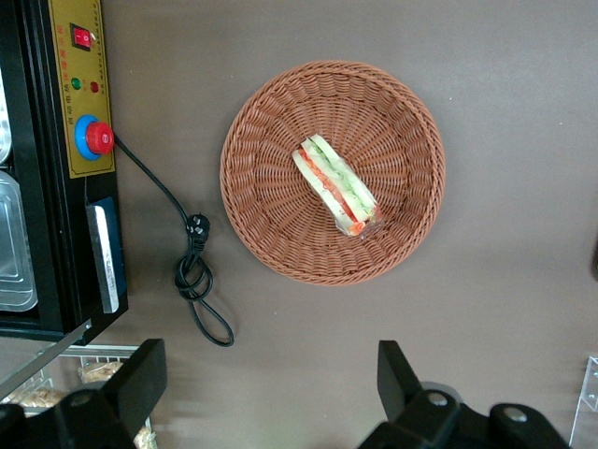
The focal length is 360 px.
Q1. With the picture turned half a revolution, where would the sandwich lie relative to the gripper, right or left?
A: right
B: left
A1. B

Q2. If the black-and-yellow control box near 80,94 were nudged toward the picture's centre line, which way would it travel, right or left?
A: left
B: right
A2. B

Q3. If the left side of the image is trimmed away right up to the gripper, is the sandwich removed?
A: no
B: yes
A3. A

